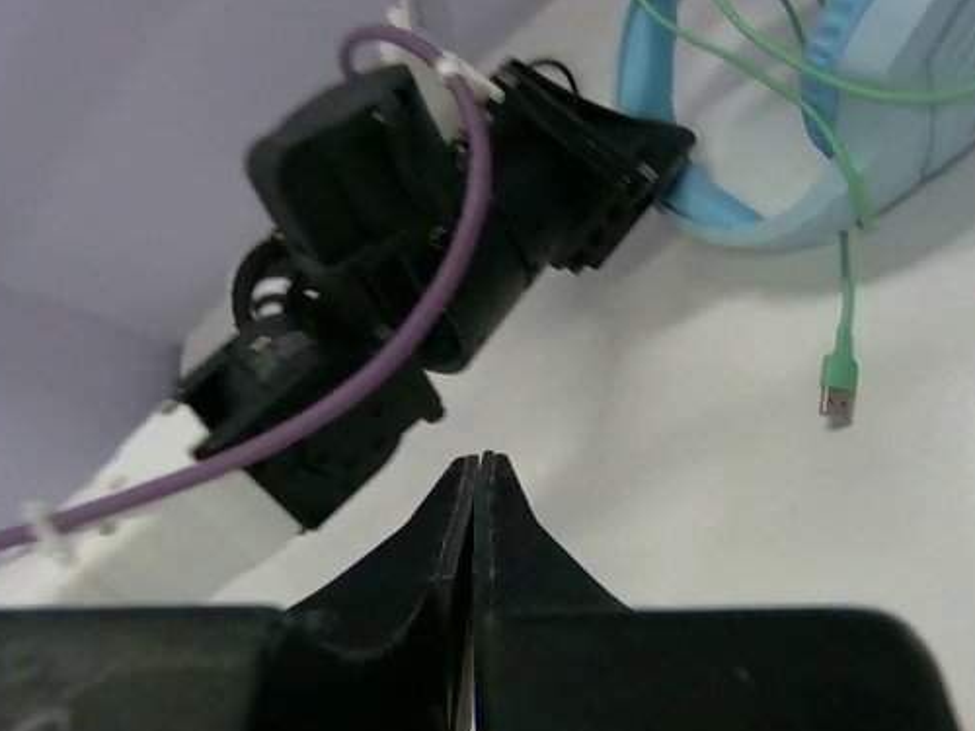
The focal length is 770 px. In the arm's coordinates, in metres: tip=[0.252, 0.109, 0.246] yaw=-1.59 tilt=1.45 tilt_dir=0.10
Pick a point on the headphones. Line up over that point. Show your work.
Headphones: pixel (935, 39)
Spot straight below the gripper: (923, 638)
Offset right in the image ≈ 0.086 m
Offset up in the image ≈ 0.180 m
Image right, in the arm's axes = (cos(yaw), sin(yaw)) = (cos(-1.59), sin(-1.59)) = (-0.019, -1.000)
Image up, in the arm's axes = (-sin(yaw), cos(yaw)) = (1.000, -0.019)
Move = offset right × image right + offset up × image up = 0.086 × (-0.019, -1.000) + 0.180 × (1.000, -0.019) = (0.178, -0.089) m
Goal = tip + move = (0.252, 0.109) + (0.178, -0.089) = (0.430, 0.020) m
Distance to move = √(0.178² + (-0.089)²) = 0.199 m
Lined up already (within 0.02 m)? 0.199 ≥ 0.02, so no
